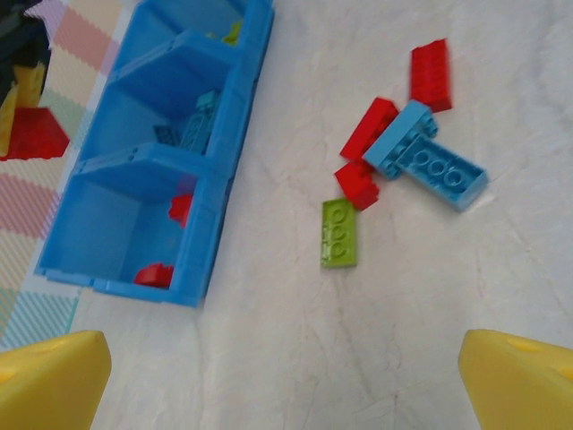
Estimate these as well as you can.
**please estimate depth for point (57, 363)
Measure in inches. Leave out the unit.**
2.9

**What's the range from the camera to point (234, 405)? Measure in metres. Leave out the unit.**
0.339

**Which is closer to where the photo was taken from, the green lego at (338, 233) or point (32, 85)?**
point (32, 85)

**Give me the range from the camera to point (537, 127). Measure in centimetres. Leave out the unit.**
26.0

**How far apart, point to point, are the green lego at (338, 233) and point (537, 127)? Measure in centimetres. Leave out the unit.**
17.3

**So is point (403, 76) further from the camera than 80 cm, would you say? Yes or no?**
No

